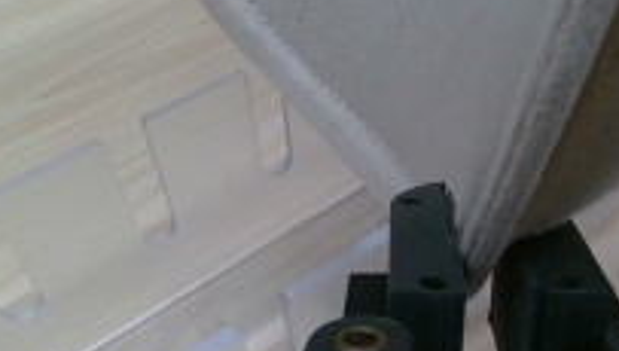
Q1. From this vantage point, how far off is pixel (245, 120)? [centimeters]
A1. Around 19.7 cm.

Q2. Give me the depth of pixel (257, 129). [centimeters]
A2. Around 20.1 cm.

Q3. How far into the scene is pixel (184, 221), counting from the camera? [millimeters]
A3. Around 201 mm.

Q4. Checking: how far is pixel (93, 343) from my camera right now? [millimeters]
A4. Around 207 mm.

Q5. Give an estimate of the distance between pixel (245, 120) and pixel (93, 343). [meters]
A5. Around 0.081 m.

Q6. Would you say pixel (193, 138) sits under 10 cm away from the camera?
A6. No.

